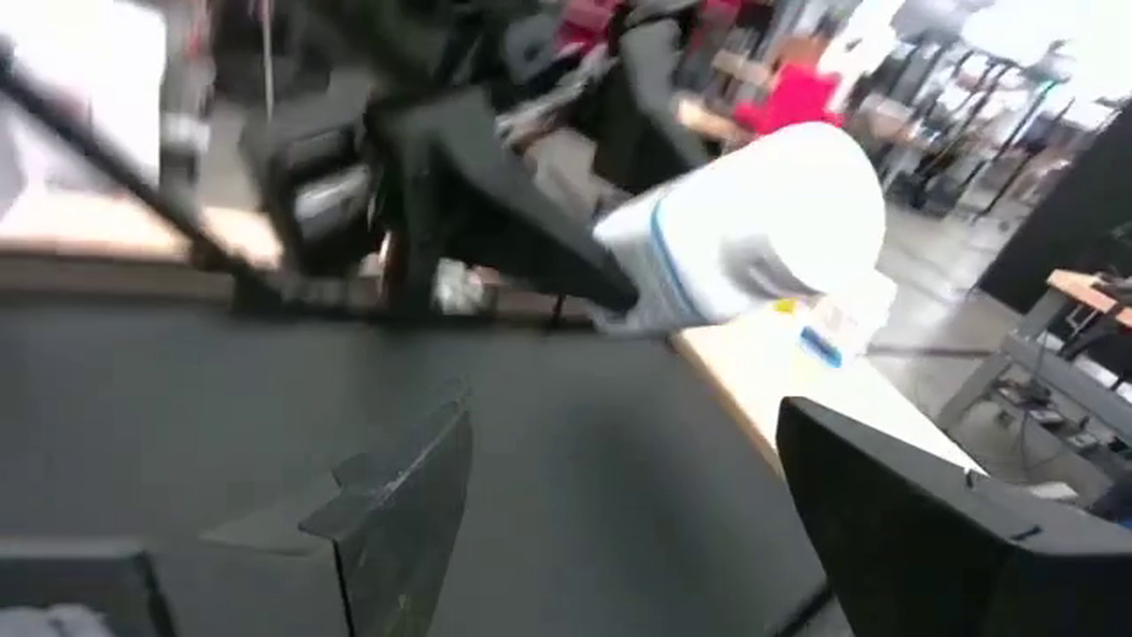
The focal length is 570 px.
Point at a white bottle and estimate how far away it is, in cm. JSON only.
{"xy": [752, 230], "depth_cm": 13.9}
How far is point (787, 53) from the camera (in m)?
3.27
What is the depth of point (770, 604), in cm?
46.4
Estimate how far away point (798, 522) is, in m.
0.55
